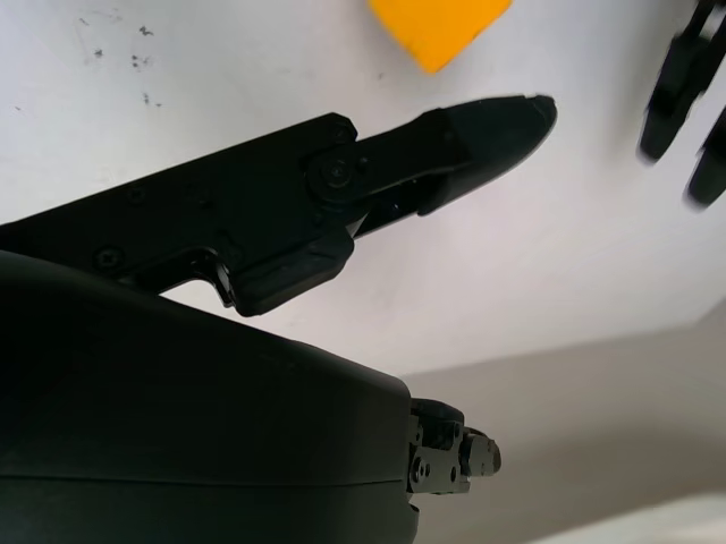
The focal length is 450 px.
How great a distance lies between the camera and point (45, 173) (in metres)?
0.303

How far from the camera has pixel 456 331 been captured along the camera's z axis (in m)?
0.631

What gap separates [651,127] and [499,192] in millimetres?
133

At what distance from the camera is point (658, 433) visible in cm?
78.2

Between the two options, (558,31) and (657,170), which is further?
(657,170)

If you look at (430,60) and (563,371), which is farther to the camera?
(563,371)

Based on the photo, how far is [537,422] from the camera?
73.8 centimetres

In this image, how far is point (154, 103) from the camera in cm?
28.2

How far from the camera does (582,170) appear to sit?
426 mm

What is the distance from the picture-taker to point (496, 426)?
72.4 centimetres

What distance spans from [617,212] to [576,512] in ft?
1.714

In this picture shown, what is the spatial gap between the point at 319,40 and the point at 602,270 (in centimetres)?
48.4

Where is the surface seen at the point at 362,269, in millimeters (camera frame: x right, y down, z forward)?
(-11, -4, 469)

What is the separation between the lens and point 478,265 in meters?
0.515

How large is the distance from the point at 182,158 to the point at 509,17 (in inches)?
9.61

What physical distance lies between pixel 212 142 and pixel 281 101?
58 millimetres

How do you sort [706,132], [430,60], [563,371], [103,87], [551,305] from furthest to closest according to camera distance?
[563,371], [551,305], [706,132], [103,87], [430,60]

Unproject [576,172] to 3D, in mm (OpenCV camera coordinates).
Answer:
(196, -97, 427)

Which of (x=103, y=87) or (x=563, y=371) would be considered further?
(x=563, y=371)

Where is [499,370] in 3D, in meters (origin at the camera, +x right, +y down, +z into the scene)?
(0.210, 0.160, 0.737)

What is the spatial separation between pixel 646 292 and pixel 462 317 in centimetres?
30.8

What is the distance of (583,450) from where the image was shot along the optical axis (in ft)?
2.452

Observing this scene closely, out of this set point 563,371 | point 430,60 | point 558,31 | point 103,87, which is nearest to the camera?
point 430,60
